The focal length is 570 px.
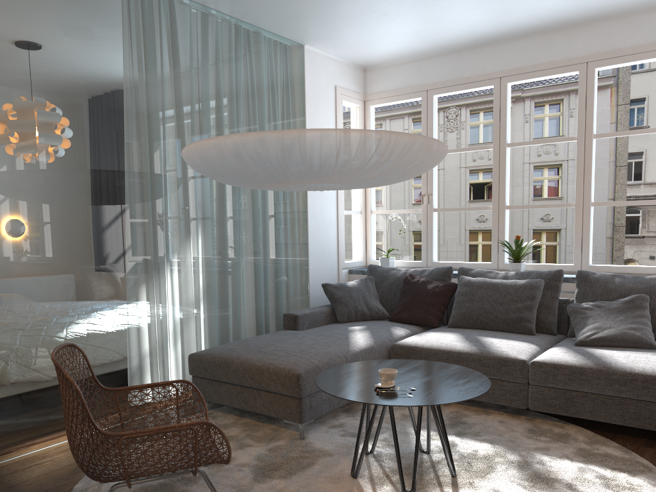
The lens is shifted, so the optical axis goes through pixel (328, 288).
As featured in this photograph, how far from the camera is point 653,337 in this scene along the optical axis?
3520 mm

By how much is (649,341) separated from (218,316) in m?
2.89

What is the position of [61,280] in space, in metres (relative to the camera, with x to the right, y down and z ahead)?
(-1.52, -0.04, 3.24)

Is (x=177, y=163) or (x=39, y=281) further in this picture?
(x=177, y=163)

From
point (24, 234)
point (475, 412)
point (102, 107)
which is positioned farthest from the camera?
point (475, 412)

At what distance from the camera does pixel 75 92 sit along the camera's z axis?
3.26 m

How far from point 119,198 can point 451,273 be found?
263 centimetres

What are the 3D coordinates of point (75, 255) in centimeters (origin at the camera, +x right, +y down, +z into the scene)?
(-147, -19, 330)

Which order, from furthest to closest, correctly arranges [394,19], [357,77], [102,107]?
[357,77]
[394,19]
[102,107]

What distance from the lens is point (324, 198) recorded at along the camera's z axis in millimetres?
5211

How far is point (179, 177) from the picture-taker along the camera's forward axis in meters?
3.88

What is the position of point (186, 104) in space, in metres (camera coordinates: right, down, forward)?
(-0.97, -1.27, 3.89)

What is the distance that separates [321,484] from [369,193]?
3.62 m

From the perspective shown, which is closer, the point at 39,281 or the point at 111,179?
the point at 39,281

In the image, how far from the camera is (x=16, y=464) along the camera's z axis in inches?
118

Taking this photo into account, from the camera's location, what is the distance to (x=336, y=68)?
17.3ft

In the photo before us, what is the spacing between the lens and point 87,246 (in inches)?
132

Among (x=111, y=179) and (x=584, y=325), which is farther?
(x=584, y=325)

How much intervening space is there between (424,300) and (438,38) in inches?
87.3

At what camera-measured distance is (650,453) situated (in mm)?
2997

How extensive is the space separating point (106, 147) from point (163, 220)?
0.59 m

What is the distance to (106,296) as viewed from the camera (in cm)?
348

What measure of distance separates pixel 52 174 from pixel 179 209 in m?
0.89
